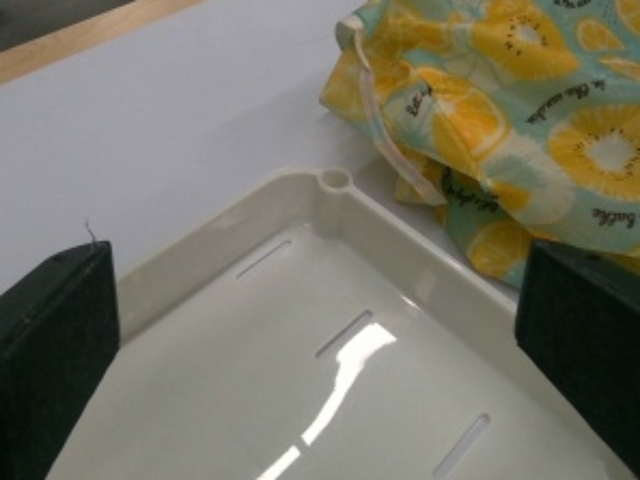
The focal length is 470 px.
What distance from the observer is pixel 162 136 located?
29.0cm

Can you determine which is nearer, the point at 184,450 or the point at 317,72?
the point at 184,450

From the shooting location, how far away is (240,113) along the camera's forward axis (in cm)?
30.8

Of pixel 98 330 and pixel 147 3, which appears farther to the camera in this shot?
pixel 147 3

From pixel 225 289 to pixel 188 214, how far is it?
5.5 cm

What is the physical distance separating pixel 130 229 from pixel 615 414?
0.226 m

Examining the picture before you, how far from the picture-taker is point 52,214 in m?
0.247

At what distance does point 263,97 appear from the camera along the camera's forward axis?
0.318 meters

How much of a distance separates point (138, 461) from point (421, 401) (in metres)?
0.117

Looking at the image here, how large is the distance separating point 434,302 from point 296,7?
0.964 ft

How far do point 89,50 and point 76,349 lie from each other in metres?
0.346

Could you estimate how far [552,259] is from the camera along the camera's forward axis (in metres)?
0.089

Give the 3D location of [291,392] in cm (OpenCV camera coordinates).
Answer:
(-1.2, 6.5, 19.8)

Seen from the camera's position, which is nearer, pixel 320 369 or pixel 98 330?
pixel 98 330

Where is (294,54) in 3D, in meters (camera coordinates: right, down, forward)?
(-0.020, -0.140, 0.352)

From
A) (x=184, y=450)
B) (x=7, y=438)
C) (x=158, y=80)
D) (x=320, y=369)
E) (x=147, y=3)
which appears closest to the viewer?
(x=7, y=438)

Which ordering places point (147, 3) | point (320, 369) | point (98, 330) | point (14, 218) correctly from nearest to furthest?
point (98, 330) < point (320, 369) < point (14, 218) < point (147, 3)

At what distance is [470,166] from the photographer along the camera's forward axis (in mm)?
198

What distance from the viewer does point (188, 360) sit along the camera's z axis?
0.202 meters

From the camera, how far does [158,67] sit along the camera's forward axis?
1.094ft

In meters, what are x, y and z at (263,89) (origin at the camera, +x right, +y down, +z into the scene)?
(-0.040, -0.106, 0.325)

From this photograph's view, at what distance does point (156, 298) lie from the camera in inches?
8.12
